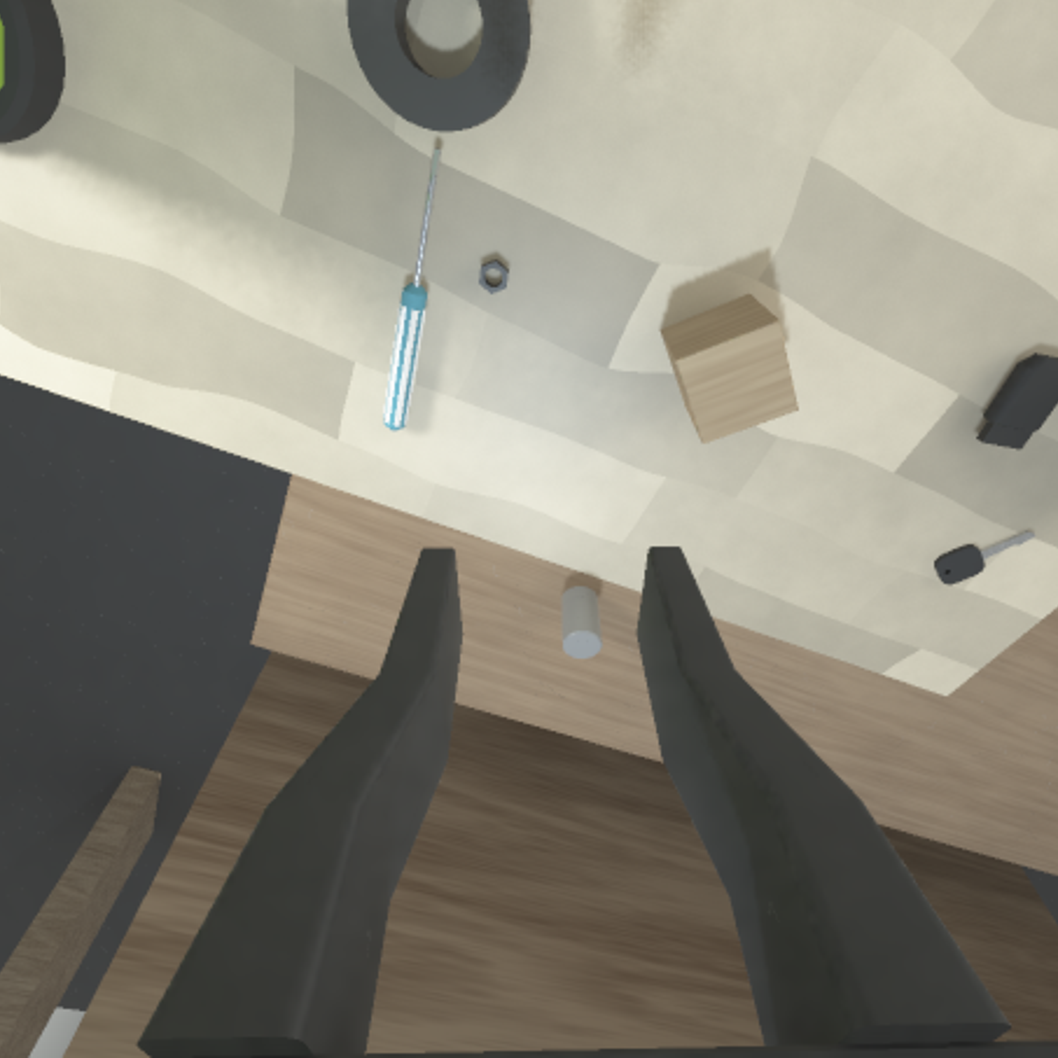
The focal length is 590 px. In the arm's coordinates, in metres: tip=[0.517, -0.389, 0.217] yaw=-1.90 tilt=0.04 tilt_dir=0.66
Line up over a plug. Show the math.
Plug: at (1026, 400)
Going straight down, the gripper lands at: (550, 304)
Error right in the image ≈ 0.242 m
Error up in the image ≈ -0.042 m
Image right, in the arm's axes = (cos(yaw), sin(yaw)) = (cos(-1.90), sin(-1.90)) = (-0.323, -0.946)
Image up, in the arm's axes = (-sin(yaw), cos(yaw)) = (0.946, -0.323)
Move = error right × image right + error up × image up = 0.242 × (-0.323, -0.946) + (-0.042) × (0.946, -0.323) = (-0.118, -0.215) m
Goal = tip + move = (0.517, -0.389) + (-0.118, -0.215) = (0.399, -0.604) m
Distance to move = √((-0.118)² + (-0.215)²) = 0.245 m
Lined up before moving (within 0.02 m)? 0.245 ≥ 0.02, so no
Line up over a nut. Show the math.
Nut: at (484, 281)
Going straight down, the gripper lands at: (550, 304)
Error right in the image ≈ -0.031 m
Error up in the image ≈ 0.011 m
Image right, in the arm's axes = (cos(yaw), sin(yaw)) = (cos(-1.90), sin(-1.90)) = (-0.323, -0.946)
Image up, in the arm's axes = (-sin(yaw), cos(yaw)) = (0.946, -0.323)
Move = error right × image right + error up × image up = -0.031 × (-0.323, -0.946) + 0.011 × (0.946, -0.323) = (0.020, 0.026) m
Goal = tip + move = (0.517, -0.389) + (0.020, 0.026) = (0.537, -0.363) m
Distance to move = √(0.020² + 0.026²) = 0.033 m
Lined up before moving (within 0.02 m)? 0.033 ≥ 0.02, so no
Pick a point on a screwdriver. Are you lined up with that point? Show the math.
Screwdriver: at (409, 323)
Going straight down, the gripper lands at: (550, 304)
Error right in the image ≈ -0.067 m
Error up in the image ≈ -0.007 m
Image right, in the arm's axes = (cos(yaw), sin(yaw)) = (cos(-1.90), sin(-1.90)) = (-0.323, -0.946)
Image up, in the arm's axes = (-sin(yaw), cos(yaw)) = (0.946, -0.323)
Move = error right × image right + error up × image up = -0.067 × (-0.323, -0.946) + (-0.007) × (0.946, -0.323) = (0.015, 0.066) m
Goal = tip + move = (0.517, -0.389) + (0.015, 0.066) = (0.532, -0.323) m
Distance to move = √(0.015² + 0.066²) = 0.068 m
Lined up (within 0.02 m)? 0.068 ≥ 0.02, so no
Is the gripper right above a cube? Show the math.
Cube: at (732, 367)
Going straight down, the gripper lands at: (550, 304)
Error right in the image ≈ 0.079 m
Error up in the image ≈ -0.015 m
Image right, in the arm's axes = (cos(yaw), sin(yaw)) = (cos(-1.90), sin(-1.90)) = (-0.323, -0.946)
Image up, in the arm's axes = (-sin(yaw), cos(yaw)) = (0.946, -0.323)
Move = error right × image right + error up × image up = 0.079 × (-0.323, -0.946) + (-0.015) × (0.946, -0.323) = (-0.040, -0.070) m
Goal = tip + move = (0.517, -0.389) + (-0.040, -0.070) = (0.477, -0.459) m
Distance to move = √((-0.040)² + (-0.070)²) = 0.081 m
Lined up (within 0.02 m)? 0.081 ≥ 0.02, so no
